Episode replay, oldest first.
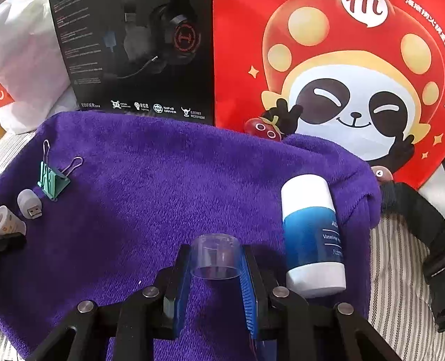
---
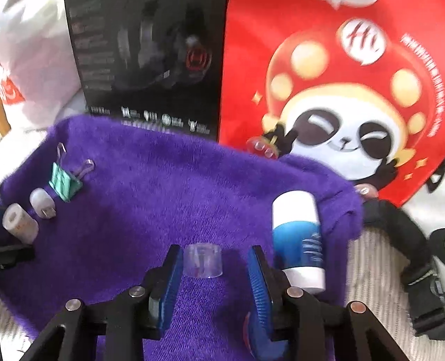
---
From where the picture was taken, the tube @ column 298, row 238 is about 13.6cm away.
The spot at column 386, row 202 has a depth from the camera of 17.3cm.
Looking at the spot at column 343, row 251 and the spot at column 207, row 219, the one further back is the spot at column 207, row 219.
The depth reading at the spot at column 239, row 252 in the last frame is 16.0cm.
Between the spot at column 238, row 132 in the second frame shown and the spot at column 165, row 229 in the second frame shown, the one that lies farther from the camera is the spot at column 238, row 132 in the second frame shown.
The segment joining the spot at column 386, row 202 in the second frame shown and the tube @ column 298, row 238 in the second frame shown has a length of 12.4cm.
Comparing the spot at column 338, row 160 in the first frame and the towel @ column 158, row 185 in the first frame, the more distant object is the towel @ column 158, row 185 in the first frame.
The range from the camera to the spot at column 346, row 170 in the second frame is 17.8cm.
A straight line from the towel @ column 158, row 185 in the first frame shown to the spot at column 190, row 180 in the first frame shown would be 2.7cm long.
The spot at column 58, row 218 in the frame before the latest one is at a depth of 14.5cm.
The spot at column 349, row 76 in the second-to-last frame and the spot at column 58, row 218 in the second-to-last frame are 25.5cm apart.
